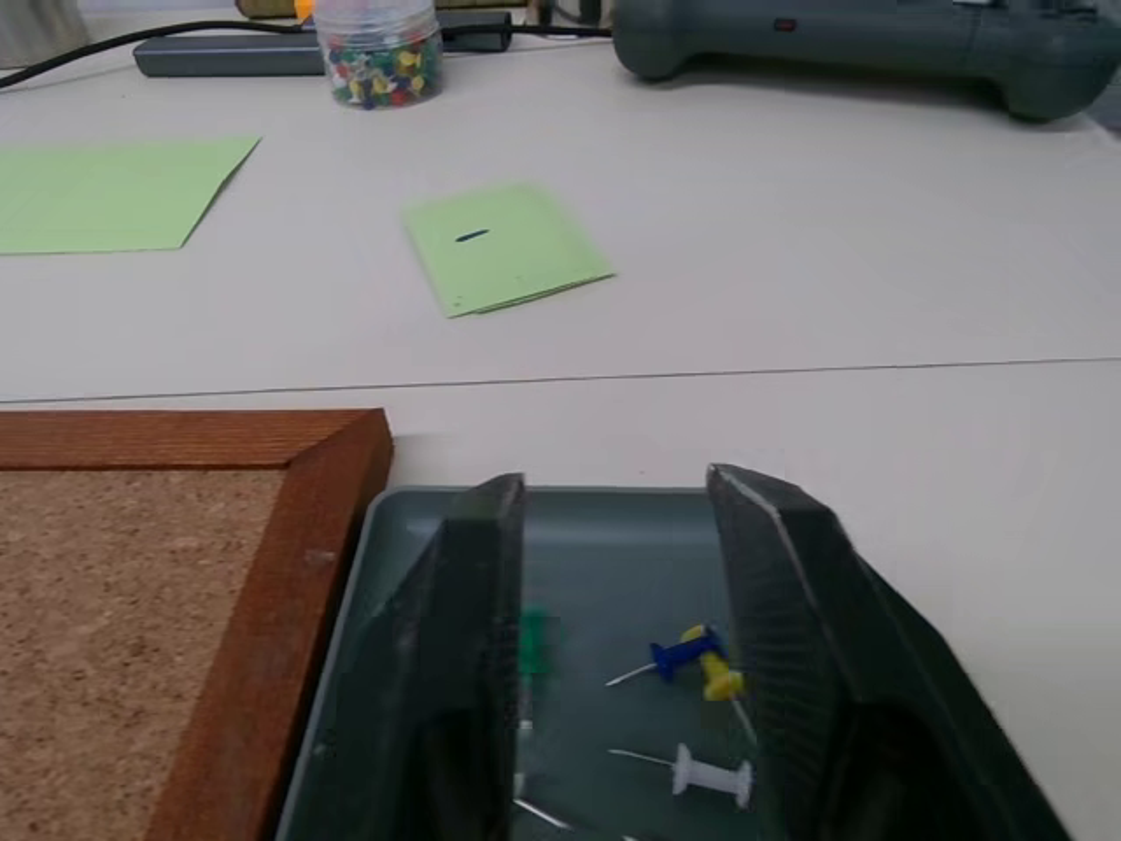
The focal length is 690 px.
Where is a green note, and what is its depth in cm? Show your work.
Pixel: (500, 246)
Edges: (424, 266), (577, 225)
Apparent span = √((577 − 424)² + (266 − 225)²) = 158 px
True span ≈ 6.2 cm
Distance from the camera = focal length × true span ÷ apparent span = 690 × 6.2 ÷ 158 = 27.1 cm
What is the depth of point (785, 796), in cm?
6.9
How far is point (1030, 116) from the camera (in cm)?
33.9
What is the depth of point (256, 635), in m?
0.13
